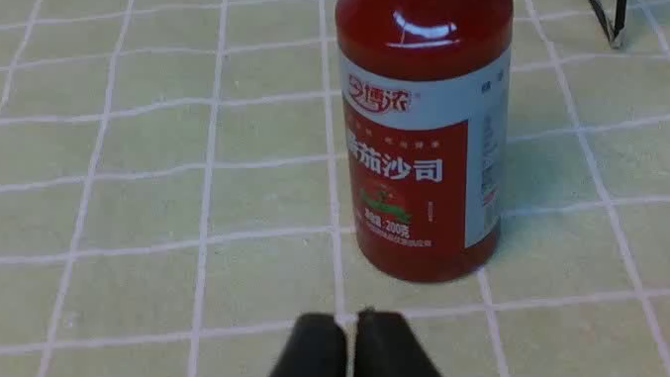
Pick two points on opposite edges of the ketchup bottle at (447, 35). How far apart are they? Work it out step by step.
True size ≈ 4.7 cm
Endpoints: (337, 35), (510, 35)
Size in the image = 510 - 337 = 173 px
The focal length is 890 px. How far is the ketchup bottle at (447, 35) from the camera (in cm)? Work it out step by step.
Depth = focal length * true size / size in the image = 890 * 4.7 / 173 = 24.2 cm
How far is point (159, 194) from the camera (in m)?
0.339
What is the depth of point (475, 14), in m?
0.236
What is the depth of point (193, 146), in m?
0.358
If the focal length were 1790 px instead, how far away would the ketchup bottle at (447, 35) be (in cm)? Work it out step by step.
Depth = focal length * true size / size in the image = 1790 * 4.7 / 173 = 48.6 cm
